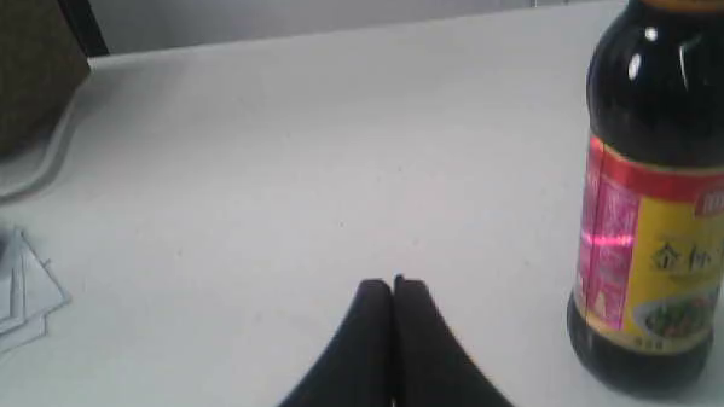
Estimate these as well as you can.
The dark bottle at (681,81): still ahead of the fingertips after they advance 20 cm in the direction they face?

no

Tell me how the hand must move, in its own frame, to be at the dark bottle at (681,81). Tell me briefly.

Move 97 mm right, 27 mm up and 96 mm forward.

